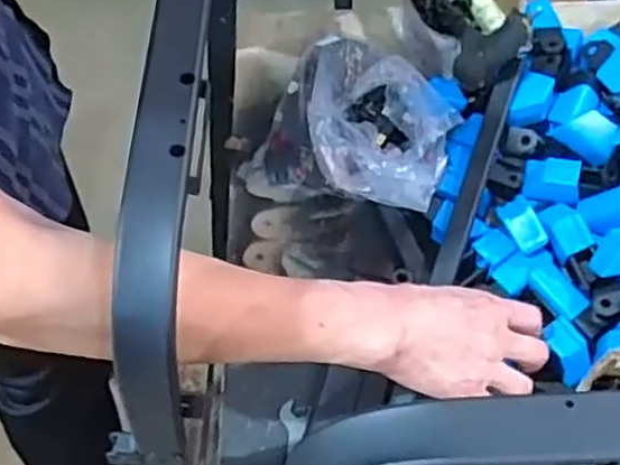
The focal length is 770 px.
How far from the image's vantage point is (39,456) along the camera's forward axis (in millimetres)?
1164

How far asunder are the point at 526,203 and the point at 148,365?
0.417 m

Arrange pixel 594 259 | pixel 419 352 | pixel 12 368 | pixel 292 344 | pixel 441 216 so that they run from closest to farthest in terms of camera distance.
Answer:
1. pixel 292 344
2. pixel 419 352
3. pixel 594 259
4. pixel 441 216
5. pixel 12 368

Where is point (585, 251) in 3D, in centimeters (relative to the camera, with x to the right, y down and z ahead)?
(24.1, 1.7, 66.1)

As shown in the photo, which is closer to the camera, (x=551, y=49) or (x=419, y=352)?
(x=419, y=352)

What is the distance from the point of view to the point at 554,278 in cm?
66.6

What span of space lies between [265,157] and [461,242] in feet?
0.722

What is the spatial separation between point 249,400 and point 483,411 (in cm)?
37.9

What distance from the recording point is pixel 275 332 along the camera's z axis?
1.557ft

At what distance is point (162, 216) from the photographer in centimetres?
39.5

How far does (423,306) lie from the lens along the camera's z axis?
557 mm

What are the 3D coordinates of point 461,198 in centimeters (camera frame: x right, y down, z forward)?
(13.8, -3.0, 69.8)

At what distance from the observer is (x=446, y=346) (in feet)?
1.803

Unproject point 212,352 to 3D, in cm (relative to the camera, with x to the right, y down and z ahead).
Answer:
(-5.7, 7.1, 45.7)

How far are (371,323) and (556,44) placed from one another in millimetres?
410

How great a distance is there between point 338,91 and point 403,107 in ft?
0.212

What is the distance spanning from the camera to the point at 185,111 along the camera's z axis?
43.5 cm

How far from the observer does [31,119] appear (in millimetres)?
722

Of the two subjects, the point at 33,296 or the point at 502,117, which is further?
the point at 502,117

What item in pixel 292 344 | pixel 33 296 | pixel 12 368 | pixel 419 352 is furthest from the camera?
pixel 12 368

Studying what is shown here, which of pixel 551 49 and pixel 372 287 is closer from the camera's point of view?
pixel 372 287

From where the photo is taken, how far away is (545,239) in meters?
0.669

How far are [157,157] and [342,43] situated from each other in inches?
16.79
